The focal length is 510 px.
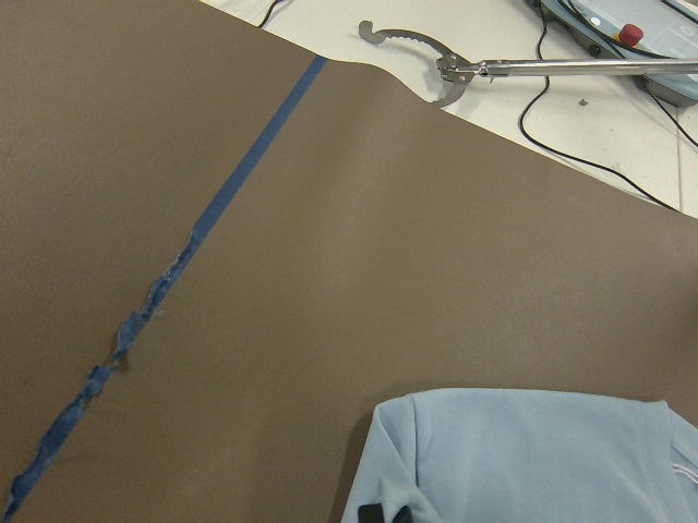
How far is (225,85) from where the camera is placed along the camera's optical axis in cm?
36.6

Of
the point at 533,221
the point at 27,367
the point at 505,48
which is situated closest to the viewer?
the point at 27,367

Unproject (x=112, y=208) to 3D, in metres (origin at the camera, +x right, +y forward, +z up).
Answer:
(-0.137, 0.293, 0.032)

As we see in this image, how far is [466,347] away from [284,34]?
1.453ft

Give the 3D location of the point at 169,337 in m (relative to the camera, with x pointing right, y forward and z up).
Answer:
(-0.093, 0.262, -0.038)

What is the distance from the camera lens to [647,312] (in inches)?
13.58

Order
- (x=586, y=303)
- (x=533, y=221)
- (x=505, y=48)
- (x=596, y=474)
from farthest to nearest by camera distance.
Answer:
(x=505, y=48) > (x=533, y=221) > (x=586, y=303) > (x=596, y=474)

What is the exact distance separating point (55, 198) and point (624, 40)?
0.706 meters

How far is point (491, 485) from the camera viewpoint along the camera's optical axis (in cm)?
25.8

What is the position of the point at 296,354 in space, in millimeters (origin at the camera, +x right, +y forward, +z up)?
(-29, 273, -49)

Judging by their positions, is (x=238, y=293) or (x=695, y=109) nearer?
(x=238, y=293)

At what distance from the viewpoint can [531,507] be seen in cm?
25.7

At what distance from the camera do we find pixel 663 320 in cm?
34.4

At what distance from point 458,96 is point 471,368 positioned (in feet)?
1.222

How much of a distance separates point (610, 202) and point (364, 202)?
20.1cm

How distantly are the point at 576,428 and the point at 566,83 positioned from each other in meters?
0.517

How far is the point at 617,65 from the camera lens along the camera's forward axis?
62.1 centimetres

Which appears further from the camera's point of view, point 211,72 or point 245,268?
point 211,72

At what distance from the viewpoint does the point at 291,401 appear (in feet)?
0.850

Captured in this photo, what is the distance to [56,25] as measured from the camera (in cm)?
35.9

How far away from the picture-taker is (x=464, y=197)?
1.187 ft

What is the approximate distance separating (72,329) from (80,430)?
0.168ft

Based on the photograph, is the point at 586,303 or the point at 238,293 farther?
the point at 586,303
